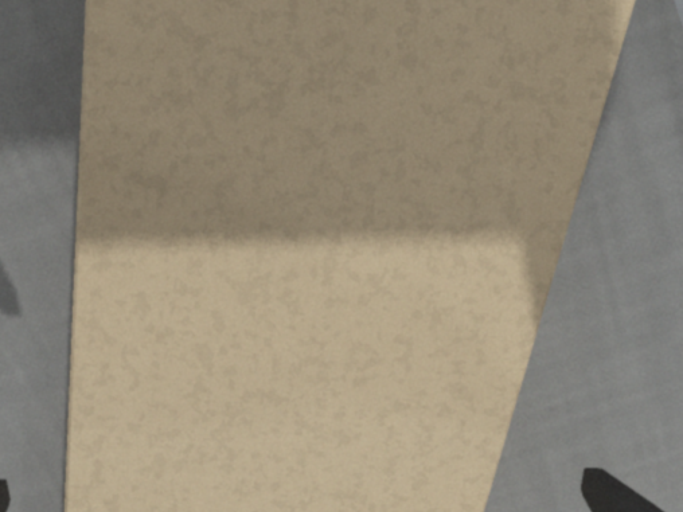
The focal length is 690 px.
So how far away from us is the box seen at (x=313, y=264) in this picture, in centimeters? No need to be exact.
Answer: Maybe 12 cm.
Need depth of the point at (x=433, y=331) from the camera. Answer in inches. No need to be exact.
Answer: Close to 5 in.
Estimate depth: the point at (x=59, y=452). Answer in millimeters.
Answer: Roughly 157 mm.
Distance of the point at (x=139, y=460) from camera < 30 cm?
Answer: Yes.
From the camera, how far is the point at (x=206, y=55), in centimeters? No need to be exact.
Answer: Approximately 11 cm.
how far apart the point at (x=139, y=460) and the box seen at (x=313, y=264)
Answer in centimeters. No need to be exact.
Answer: Approximately 5 cm.
